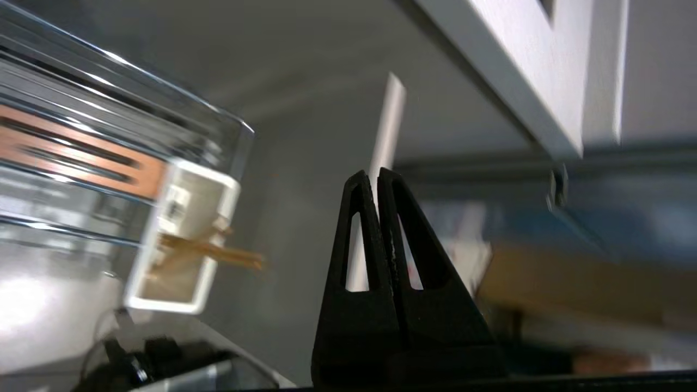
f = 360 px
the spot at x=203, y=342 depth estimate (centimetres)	89.9
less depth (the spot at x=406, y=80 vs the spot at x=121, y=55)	spot at x=406, y=80
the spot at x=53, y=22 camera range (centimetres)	51.8
